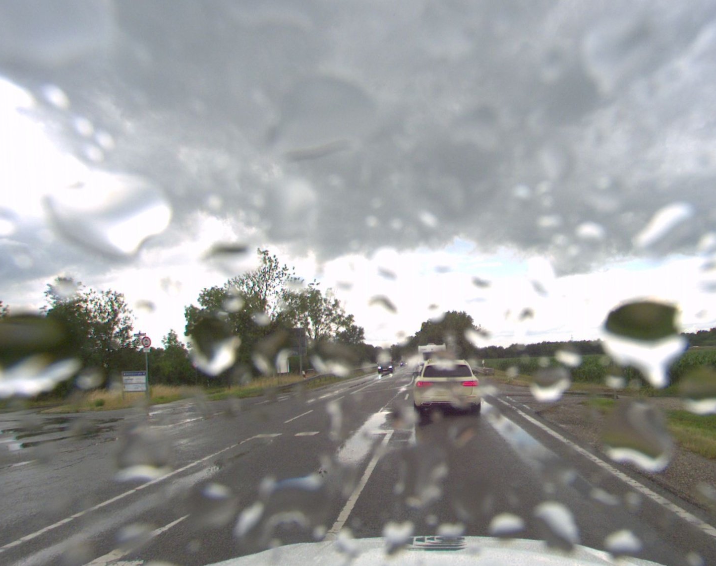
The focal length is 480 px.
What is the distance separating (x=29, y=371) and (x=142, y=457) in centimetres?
4313

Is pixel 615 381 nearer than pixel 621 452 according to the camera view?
No

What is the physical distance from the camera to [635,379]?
83.5ft

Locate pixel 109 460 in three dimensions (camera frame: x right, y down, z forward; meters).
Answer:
(-4.29, 3.09, 8.71)

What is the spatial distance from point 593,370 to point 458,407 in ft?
66.9

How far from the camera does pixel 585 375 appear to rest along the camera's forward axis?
100 ft

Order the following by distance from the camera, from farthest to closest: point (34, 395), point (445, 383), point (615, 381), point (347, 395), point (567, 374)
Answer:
point (34, 395) → point (567, 374) → point (615, 381) → point (347, 395) → point (445, 383)

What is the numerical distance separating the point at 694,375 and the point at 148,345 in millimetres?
28417

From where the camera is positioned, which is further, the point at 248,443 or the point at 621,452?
the point at 248,443

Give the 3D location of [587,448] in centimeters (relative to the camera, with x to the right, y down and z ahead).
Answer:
(373, 260, 708)

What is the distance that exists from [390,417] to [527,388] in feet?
40.4

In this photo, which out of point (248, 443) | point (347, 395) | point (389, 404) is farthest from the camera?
point (347, 395)

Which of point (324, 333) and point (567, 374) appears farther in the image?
point (324, 333)

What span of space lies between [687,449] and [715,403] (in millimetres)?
10829

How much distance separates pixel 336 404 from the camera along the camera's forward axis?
54.6ft

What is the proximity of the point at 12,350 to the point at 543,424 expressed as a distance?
5629 centimetres

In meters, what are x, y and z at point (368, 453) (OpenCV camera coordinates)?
(0.20, 2.68, 7.42)

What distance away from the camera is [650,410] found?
41.8 ft

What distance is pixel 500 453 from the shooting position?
23.0 ft

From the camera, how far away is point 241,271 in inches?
1807

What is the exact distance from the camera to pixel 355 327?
60.8 meters

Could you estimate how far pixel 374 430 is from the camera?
9.77m

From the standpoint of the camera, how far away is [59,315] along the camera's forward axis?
46.6 metres
